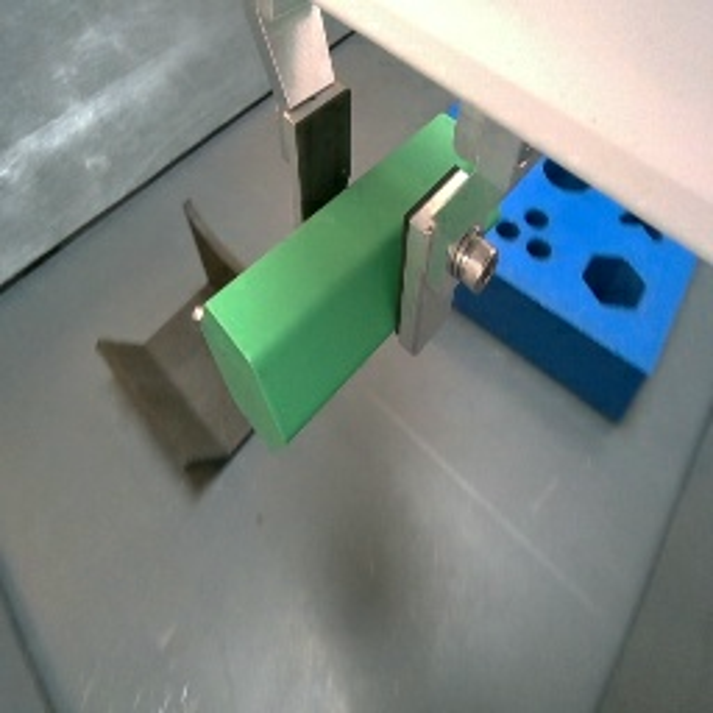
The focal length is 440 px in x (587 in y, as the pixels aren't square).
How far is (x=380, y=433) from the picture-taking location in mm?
326

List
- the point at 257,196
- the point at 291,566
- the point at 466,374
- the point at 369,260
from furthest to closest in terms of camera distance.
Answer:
the point at 257,196
the point at 466,374
the point at 291,566
the point at 369,260

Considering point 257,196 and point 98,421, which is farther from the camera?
point 257,196

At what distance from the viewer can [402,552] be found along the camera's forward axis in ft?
0.94

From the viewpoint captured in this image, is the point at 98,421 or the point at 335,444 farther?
the point at 98,421

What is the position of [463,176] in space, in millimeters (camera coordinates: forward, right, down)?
(117, 31, -36)

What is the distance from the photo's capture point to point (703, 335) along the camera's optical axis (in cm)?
34.8

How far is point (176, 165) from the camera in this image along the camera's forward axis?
49.1cm

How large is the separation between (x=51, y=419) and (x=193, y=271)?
15.0 centimetres

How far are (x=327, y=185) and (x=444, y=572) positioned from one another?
0.21 m

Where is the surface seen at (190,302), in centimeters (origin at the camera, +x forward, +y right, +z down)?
(38.6, -14.0, -3.6)

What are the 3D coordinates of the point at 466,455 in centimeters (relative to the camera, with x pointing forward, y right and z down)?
(31.4, 8.5, 5.4)

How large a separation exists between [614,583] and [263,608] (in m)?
0.22

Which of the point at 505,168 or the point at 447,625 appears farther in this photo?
the point at 447,625

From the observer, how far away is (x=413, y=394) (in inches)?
13.36

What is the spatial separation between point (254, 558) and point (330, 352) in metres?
0.21

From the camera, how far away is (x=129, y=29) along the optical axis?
47.0cm

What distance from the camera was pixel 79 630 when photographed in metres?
0.28

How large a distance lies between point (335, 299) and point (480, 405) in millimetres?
245

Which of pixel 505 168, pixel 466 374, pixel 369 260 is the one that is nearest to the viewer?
pixel 505 168

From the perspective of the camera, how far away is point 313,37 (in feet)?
0.38

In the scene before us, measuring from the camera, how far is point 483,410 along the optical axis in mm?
329

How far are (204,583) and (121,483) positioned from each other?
0.09 metres
